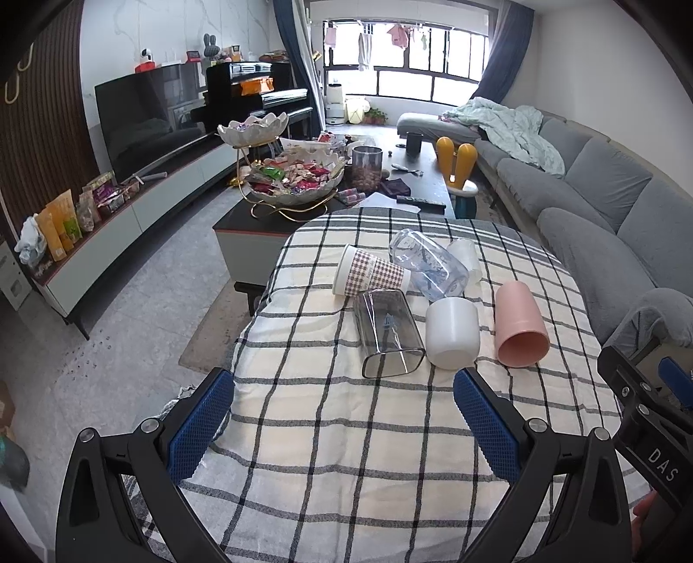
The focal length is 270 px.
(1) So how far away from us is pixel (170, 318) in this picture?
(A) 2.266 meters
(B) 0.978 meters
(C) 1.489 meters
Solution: B
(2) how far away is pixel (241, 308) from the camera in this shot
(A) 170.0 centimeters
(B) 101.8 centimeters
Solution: B
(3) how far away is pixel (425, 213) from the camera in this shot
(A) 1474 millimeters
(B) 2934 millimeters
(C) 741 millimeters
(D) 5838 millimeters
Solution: C
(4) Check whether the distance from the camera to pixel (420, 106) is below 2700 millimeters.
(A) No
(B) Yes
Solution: A
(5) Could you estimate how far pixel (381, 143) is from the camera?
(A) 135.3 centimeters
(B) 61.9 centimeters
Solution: A
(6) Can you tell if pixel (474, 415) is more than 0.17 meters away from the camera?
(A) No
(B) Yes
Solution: A
